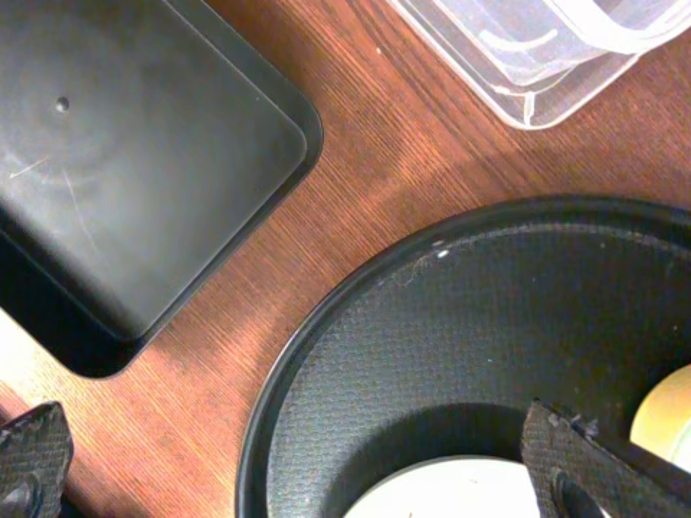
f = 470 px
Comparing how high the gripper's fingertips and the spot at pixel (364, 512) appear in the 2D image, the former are higher.
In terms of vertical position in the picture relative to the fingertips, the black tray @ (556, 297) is further up.
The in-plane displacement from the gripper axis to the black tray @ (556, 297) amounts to 0.145 m to the right and 0.063 m down.
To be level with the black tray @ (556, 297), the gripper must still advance 0.158 m.
